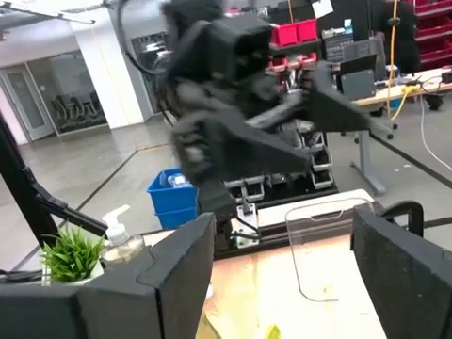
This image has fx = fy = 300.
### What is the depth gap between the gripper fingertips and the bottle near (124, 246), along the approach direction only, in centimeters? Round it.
27

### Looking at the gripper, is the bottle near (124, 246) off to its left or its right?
left

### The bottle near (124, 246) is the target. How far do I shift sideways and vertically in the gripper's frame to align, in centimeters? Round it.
left 19, down 20

